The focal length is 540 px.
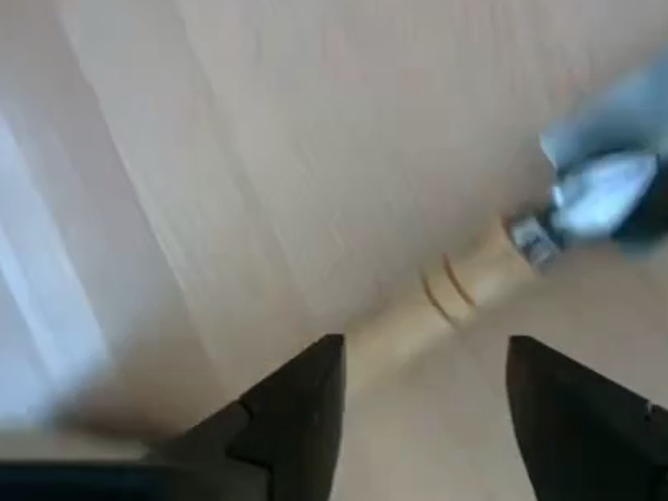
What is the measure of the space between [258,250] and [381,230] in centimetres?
4.3

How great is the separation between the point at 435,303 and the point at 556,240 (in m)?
0.037

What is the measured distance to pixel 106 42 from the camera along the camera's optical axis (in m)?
0.185

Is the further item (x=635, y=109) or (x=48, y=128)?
(x=48, y=128)

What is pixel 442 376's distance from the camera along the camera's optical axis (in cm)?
14.7

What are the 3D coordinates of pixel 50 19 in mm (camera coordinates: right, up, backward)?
(-99, 81, -196)

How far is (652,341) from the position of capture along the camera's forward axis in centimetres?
11.8

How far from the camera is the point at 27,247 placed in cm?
22.8

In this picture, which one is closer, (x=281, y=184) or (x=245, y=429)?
(x=245, y=429)

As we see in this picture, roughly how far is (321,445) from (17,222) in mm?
199

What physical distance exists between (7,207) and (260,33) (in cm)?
14.2

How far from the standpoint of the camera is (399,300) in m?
0.149

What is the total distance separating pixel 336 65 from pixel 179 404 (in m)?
0.133

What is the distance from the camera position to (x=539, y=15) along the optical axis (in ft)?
0.389

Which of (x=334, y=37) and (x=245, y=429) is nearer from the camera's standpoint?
(x=245, y=429)

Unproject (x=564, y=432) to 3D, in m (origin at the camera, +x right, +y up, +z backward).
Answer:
(0.035, -0.027, -0.077)

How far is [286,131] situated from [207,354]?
0.273ft

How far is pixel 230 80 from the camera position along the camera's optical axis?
16.3cm

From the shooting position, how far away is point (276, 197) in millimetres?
163

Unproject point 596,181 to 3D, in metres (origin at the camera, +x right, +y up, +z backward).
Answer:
(0.056, 0.015, -0.111)

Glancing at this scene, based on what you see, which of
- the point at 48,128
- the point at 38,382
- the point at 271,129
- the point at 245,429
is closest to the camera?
the point at 245,429

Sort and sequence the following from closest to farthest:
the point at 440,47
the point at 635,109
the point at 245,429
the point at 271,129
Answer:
1. the point at 245,429
2. the point at 635,109
3. the point at 440,47
4. the point at 271,129

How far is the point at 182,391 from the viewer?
0.651 ft
